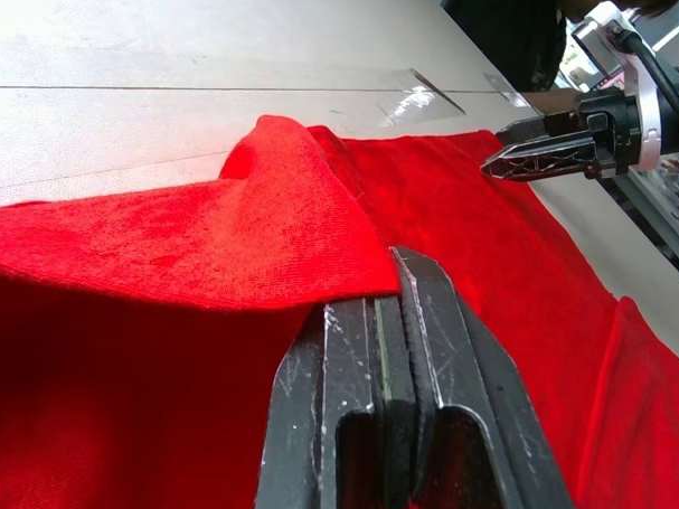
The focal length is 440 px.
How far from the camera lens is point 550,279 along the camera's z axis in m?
0.30

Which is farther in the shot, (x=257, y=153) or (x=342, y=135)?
(x=342, y=135)

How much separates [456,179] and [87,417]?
0.840ft

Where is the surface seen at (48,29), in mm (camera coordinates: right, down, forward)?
(-125, -97, 184)

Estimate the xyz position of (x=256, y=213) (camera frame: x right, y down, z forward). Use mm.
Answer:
(-19, -9, 99)

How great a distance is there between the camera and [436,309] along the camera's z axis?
2.67 inches

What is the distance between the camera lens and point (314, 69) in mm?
295

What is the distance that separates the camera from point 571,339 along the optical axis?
0.27m

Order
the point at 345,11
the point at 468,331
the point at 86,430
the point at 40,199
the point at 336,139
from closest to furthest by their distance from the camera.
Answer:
1. the point at 468,331
2. the point at 86,430
3. the point at 40,199
4. the point at 336,139
5. the point at 345,11

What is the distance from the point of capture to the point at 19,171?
0.439 ft

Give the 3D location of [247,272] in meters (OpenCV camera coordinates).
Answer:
(-0.016, 0.003, 0.077)

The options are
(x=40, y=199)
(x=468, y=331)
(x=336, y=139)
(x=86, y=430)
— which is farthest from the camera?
(x=336, y=139)

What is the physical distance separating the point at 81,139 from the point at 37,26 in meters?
0.07

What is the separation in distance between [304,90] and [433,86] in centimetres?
18.1

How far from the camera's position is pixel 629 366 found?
11.40 inches

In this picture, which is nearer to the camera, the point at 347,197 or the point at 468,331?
the point at 468,331

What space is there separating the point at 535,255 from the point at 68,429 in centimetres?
28.5

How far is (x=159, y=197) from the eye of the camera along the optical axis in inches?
4.48

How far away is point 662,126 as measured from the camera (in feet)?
0.88

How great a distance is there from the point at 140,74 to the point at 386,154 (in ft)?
0.46

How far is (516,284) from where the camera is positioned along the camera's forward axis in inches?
10.63

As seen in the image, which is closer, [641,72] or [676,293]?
[641,72]

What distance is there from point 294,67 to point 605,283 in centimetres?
31.5
